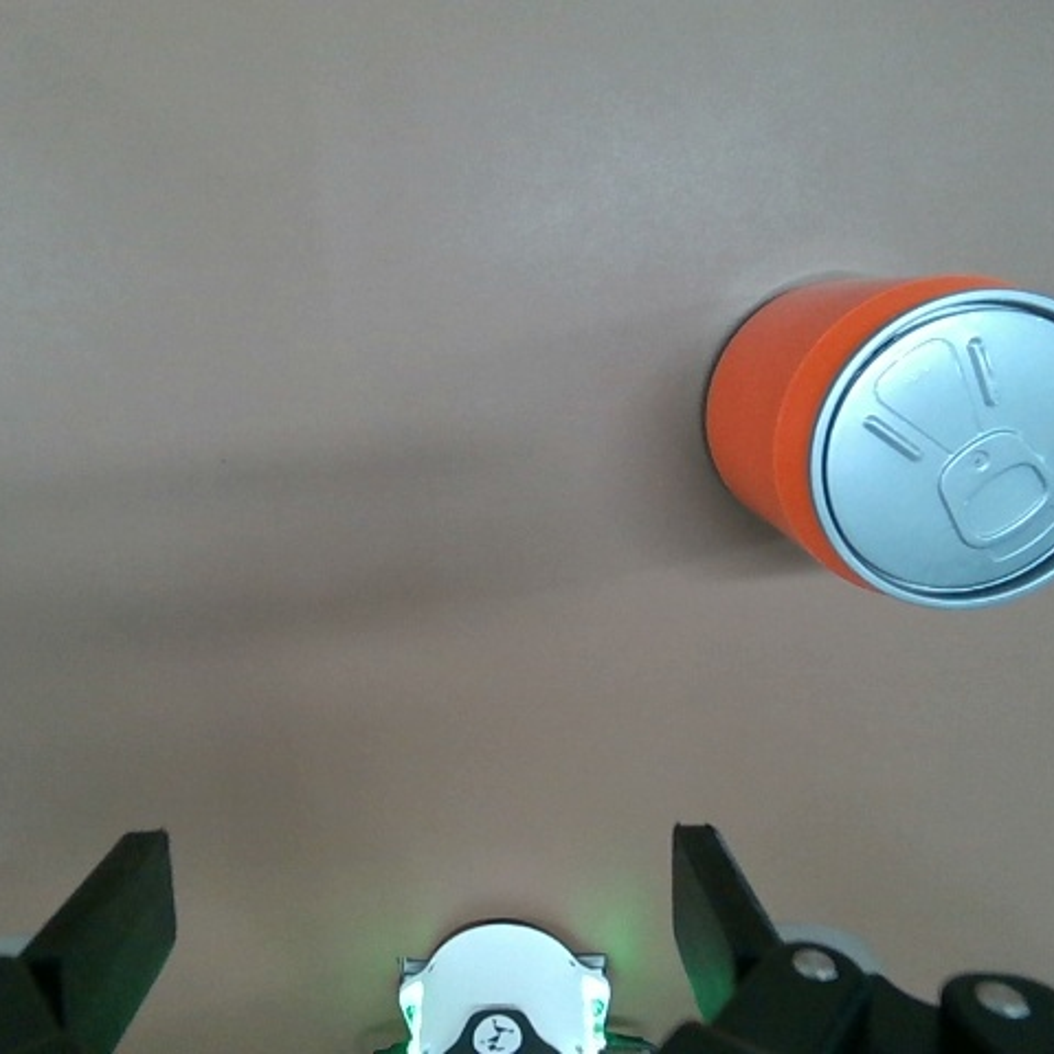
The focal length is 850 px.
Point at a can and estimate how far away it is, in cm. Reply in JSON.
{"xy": [929, 429], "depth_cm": 42.0}
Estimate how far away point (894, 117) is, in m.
0.564
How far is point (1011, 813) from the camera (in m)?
0.696
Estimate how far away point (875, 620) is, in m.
0.657
